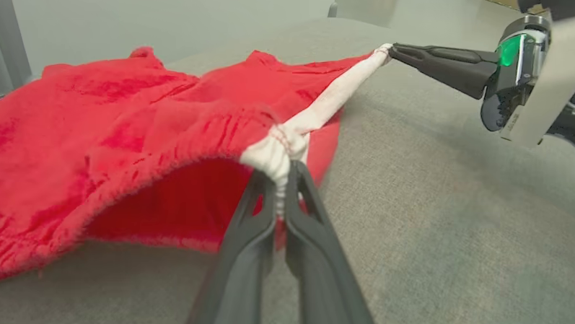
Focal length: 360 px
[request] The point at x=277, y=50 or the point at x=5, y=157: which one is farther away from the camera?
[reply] I think the point at x=277, y=50.
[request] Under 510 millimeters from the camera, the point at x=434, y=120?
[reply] yes
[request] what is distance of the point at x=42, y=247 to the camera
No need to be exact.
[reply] Roughly 148 millimeters.
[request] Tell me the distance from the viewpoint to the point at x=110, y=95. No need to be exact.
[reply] The camera is 275 millimeters from the point at x=110, y=95.
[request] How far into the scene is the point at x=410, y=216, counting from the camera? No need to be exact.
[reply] I'd say 242 millimeters.
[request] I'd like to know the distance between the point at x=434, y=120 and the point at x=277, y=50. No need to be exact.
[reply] Looks like 213 millimeters.
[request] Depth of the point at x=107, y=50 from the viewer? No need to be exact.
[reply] I'd say 631 millimeters.
